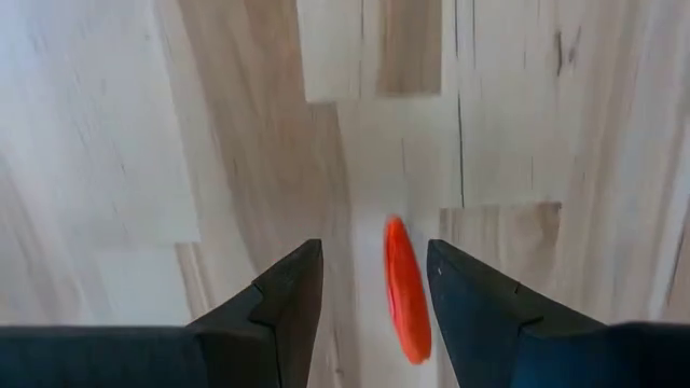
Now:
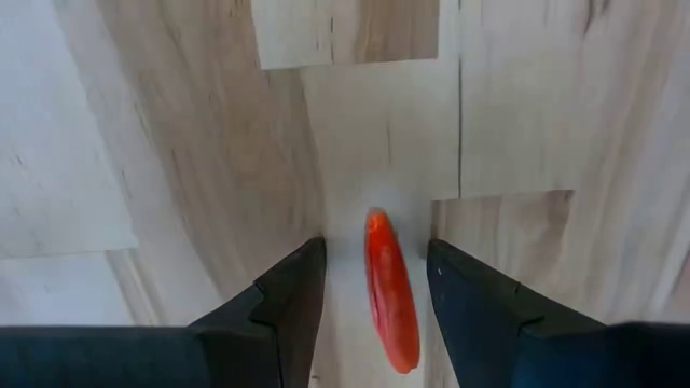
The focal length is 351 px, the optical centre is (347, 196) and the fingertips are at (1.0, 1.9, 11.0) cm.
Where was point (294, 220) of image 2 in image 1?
[326, 222]
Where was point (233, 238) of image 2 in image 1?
[275, 236]
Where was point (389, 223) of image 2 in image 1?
[404, 228]
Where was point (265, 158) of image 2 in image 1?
[305, 170]
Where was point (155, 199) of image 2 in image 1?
[218, 202]
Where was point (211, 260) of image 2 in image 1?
[257, 254]
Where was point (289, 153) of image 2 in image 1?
[324, 166]
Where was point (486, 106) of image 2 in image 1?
[483, 132]
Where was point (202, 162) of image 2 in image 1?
[256, 172]
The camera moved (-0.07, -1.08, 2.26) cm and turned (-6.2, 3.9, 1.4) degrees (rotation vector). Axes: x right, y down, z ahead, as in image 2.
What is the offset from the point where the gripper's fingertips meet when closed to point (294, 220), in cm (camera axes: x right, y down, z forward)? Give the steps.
Match in image 1: (326, 222)
Lens distortion: small
With the camera's turn undone = (326, 222) rotated by (6.2, -3.9, -1.4) degrees = (302, 185)
Parallax in y = 185 - 220 = -35 px
Pixels from centre = 185 - 196 = -11 px
Depth = (focal length * move down - pixels from centre * move ahead) / parallax = (351 * (-1.08) - (-11) * 2.26) / (-35) = (-379.08 - (-24.86)) / (-35) = -354.22 / (-35) = 10.1 cm
Right of the camera = (x - centre x) * depth / focal length = (294 - 347) * 10.1 / 351 = -1.5 cm
Down from the camera = (y - centre y) * depth / focal length = (220 - 196) * 10.1 / 351 = 0.7 cm
Offset = (right, down, depth) - fingertips = (-1.5, 0.7, 10.1) - (1.0, 1.9, 11.0) = (-2.5, -1.2, -0.9) cm
Between the fingers? maybe
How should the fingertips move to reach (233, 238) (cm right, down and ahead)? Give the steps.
Match in image 1: (275, 236)
Lens distortion: small
With the camera's turn undone = (275, 236) rotated by (6.2, -3.9, -1.4) degrees = (251, 200)
Parallax in y = 200 - 238 = -38 px
Pixels from centre = 200 - 196 = 4 px
Depth = (focal length * move down - pixels from centre * move ahead) / parallax = (351 * (-1.08) - 4 * 2.26) / (-38) = (-379.08 - 9.04) / (-38) = -388.12 / (-38) = 10.2 cm
Right of the camera = (x - centre x) * depth / focal length = (233 - 347) * 10.2 / 351 = -3.3 cm
Down from the camera = (y - centre y) * depth / focal length = (238 - 196) * 10.2 / 351 = 1.2 cm
Offset = (right, down, depth) - fingertips = (-3.3, 1.2, 10.2) - (1.0, 1.9, 11.0) = (-4.3, -0.7, -0.8) cm
Between the fingers? maybe
